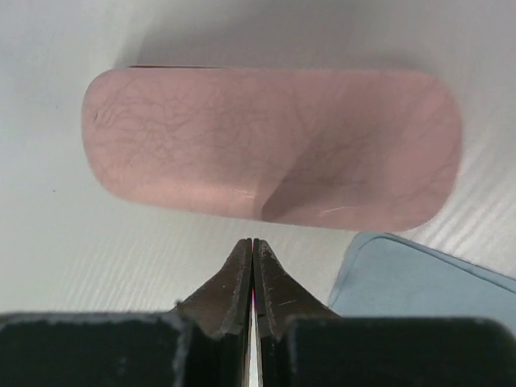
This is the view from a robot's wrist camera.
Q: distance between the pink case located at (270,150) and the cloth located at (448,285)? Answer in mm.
They're about 107 millimetres apart.

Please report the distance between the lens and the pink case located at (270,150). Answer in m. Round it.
Depth: 0.15 metres.

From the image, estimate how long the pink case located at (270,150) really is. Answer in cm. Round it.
Looks like 16 centimetres.

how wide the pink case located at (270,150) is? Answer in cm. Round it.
The pink case located at (270,150): about 6 centimetres.

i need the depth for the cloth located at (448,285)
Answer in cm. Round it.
Close to 18 centimetres.

